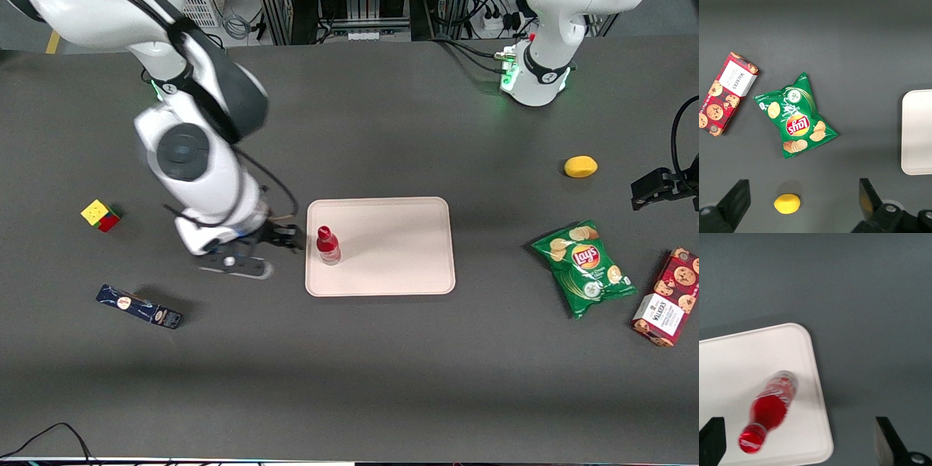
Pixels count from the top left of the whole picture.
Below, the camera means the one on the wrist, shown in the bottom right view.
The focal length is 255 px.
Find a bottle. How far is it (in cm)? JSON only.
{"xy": [769, 409], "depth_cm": 32.8}
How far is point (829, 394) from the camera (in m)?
0.458
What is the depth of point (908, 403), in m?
0.451
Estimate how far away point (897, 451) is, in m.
0.105
